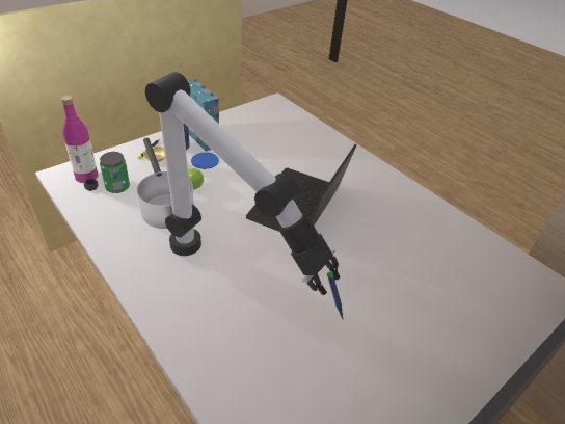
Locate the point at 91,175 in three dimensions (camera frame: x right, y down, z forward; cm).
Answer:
(-64.5, -12.5, 155.1)

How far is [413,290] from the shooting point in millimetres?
1315

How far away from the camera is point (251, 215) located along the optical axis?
147.8 cm

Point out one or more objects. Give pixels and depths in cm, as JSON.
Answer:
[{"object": "coaster", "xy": [205, 160], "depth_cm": 169.2}, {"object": "jar", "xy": [114, 171], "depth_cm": 146.5}, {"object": "bottle", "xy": [78, 143], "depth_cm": 145.4}]

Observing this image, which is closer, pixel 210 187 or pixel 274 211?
pixel 274 211

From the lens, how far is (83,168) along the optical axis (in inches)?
59.76

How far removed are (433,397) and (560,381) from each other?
2.741 feet

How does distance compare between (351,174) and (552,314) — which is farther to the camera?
(351,174)

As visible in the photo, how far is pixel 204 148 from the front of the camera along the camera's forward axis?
1.742 meters

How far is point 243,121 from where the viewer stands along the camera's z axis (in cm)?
192.2

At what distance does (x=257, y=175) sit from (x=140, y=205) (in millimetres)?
543

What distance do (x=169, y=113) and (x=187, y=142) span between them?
668 mm

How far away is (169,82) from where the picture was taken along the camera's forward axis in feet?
3.340

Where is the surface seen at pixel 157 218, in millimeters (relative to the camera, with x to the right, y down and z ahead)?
(-379, 20, 1395)

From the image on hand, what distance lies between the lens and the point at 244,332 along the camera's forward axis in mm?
1175

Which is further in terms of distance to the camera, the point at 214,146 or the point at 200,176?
the point at 200,176

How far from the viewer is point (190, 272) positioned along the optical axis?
1.303 metres

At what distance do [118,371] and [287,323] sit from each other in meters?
0.913
